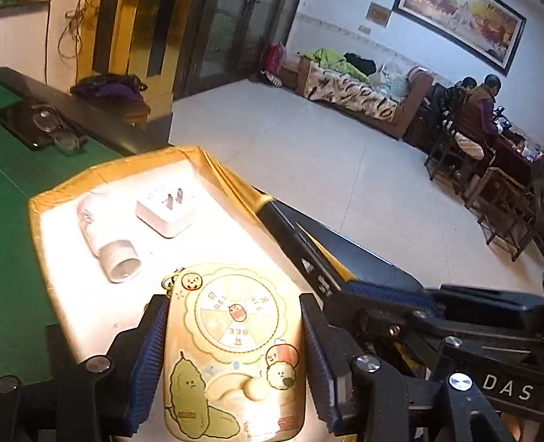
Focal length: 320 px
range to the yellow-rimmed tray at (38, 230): 206 mm
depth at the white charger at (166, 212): 270 mm
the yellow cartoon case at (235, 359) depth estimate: 90 mm
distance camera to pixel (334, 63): 3716 mm
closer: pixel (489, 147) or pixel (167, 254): Pixel (167, 254)
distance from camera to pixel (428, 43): 3621 mm
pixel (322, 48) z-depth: 4110 mm
